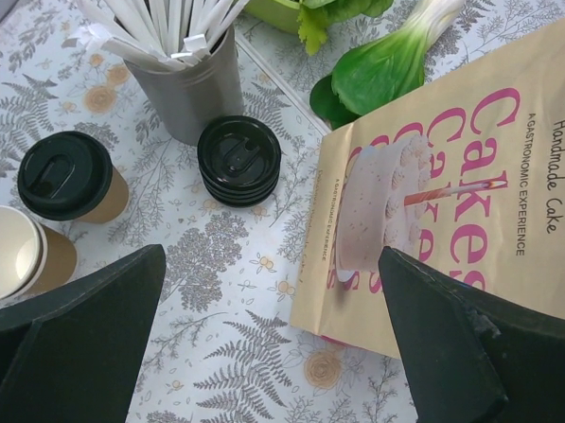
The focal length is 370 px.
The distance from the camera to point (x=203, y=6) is 34.1 centimetres.
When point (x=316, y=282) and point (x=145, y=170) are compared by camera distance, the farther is point (x=145, y=170).
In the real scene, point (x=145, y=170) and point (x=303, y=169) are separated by 19.4 centimetres, point to point.
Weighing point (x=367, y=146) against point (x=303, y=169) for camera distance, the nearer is point (x=367, y=146).
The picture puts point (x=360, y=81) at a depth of 41.3 centimetres.
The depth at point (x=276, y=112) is 47.4 centimetres.
